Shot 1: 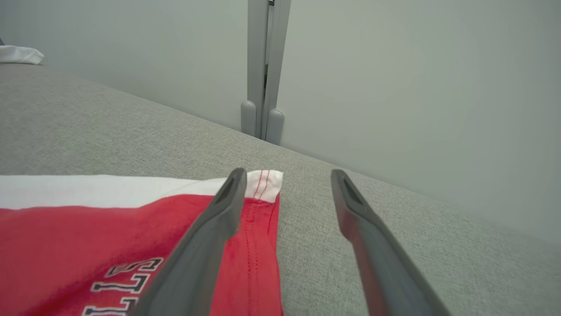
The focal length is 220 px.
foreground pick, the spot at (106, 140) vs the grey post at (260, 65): The spot at (106, 140)
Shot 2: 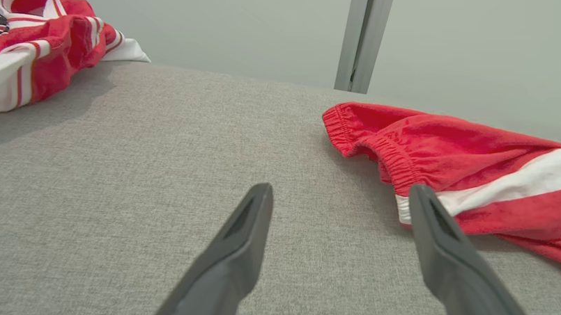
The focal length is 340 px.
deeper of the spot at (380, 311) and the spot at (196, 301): The spot at (380, 311)
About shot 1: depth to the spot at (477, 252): 20 cm
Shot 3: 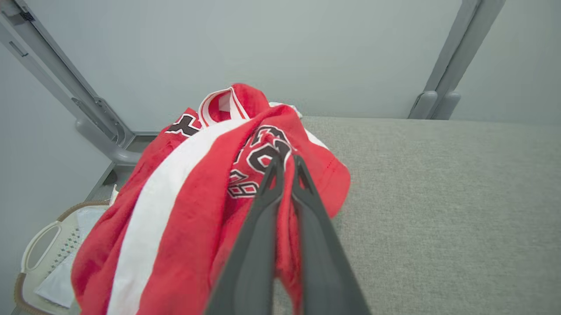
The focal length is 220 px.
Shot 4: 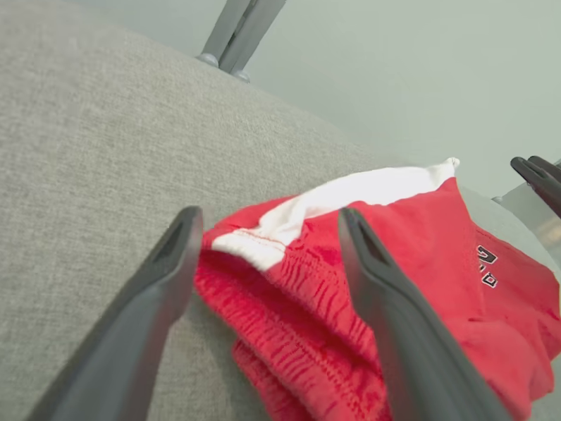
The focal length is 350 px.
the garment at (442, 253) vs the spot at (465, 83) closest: The garment at (442, 253)
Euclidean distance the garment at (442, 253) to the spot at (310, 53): 48 cm
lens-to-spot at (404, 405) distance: 6 cm
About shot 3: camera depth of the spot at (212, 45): 51 cm
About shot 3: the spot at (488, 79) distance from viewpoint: 49 cm
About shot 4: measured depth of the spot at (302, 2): 52 cm
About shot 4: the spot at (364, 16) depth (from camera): 56 cm
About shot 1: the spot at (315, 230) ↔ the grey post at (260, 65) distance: 40 cm
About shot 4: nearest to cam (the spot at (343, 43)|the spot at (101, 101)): The spot at (101, 101)
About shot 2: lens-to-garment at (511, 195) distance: 21 cm
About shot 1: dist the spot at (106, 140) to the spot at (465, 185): 67 cm
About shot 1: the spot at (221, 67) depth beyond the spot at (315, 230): 32 cm
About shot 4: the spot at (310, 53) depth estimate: 59 cm
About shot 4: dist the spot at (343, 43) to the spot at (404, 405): 62 cm
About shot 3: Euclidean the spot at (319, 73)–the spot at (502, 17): 37 cm
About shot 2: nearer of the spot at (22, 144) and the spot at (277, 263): The spot at (277, 263)
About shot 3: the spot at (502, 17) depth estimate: 39 cm
